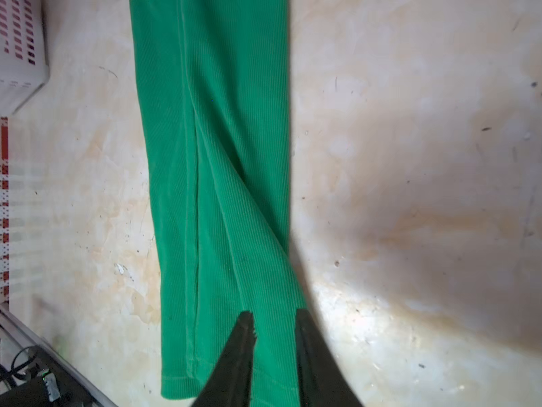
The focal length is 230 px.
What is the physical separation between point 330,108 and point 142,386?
315mm

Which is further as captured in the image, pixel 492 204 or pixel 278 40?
pixel 278 40

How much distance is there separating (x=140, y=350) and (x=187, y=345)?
10.1 cm

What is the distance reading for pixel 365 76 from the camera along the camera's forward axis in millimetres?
129

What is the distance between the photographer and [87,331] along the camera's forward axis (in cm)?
31.0

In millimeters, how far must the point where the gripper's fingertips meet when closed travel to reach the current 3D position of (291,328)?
55

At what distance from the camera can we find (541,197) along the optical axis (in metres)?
0.10

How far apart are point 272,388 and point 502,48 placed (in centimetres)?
21.2

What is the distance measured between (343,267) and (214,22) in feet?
0.60

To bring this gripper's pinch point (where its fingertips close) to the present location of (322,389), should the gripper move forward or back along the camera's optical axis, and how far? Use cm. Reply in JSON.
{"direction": "back", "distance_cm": 3.7}

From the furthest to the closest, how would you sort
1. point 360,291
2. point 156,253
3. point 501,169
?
point 156,253 → point 360,291 → point 501,169

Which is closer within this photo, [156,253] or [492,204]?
[492,204]

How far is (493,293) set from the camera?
0.11 meters

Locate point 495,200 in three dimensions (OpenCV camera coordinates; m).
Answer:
(0.104, -0.001, 0.104)

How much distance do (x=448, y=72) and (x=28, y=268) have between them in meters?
0.63

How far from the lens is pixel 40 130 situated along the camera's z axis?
376 millimetres

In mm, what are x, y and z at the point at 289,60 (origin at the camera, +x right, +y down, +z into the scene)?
(13, -90, 152)

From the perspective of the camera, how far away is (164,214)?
0.683 ft

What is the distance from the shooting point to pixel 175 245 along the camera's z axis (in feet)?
0.67

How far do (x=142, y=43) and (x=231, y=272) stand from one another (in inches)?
8.73

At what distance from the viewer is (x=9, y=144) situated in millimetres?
459

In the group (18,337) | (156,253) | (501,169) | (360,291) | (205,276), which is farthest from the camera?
(18,337)

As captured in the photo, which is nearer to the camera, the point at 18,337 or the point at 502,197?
the point at 502,197

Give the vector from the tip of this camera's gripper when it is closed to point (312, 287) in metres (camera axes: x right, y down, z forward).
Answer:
(0.027, 0.002, 0.054)

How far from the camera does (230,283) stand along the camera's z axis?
0.16m

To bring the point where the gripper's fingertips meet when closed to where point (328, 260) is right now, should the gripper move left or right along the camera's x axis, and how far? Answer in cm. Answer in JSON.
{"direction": "right", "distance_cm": 3.6}

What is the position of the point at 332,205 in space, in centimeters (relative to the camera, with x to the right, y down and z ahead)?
(3.8, 0.1, 14.1)
